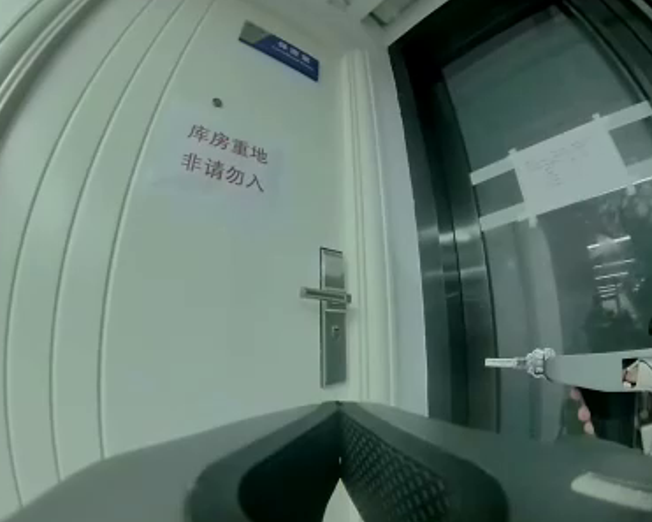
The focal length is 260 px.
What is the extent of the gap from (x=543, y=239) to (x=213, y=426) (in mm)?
975

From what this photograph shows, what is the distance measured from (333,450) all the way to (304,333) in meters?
0.498

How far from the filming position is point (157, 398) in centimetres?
37.8

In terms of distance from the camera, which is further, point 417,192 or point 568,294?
point 417,192

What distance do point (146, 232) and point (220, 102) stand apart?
0.364 metres

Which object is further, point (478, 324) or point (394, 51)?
point (394, 51)

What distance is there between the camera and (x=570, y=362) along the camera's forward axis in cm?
16.6

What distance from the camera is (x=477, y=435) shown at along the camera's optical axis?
0.068m

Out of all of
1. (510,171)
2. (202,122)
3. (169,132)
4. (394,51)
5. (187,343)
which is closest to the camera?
(187,343)

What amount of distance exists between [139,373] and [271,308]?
0.277m

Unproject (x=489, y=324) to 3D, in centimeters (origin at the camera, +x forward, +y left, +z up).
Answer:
(75.1, -52.5, -20.1)

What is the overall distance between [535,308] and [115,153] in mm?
1104

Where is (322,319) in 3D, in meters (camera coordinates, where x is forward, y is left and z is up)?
(0.609, 0.009, -0.136)

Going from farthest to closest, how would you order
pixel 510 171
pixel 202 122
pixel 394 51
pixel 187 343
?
pixel 394 51
pixel 510 171
pixel 202 122
pixel 187 343

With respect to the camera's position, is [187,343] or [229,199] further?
[229,199]

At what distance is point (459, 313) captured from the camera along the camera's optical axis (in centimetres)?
81.9

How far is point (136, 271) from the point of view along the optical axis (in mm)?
407

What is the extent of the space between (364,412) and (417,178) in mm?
985

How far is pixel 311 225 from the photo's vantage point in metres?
0.659

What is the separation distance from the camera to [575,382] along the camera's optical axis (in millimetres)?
156

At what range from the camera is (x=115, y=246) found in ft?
1.288

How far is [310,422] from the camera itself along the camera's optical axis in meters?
0.088

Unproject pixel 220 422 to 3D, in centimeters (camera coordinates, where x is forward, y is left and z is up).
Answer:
(42.6, 19.9, -29.7)
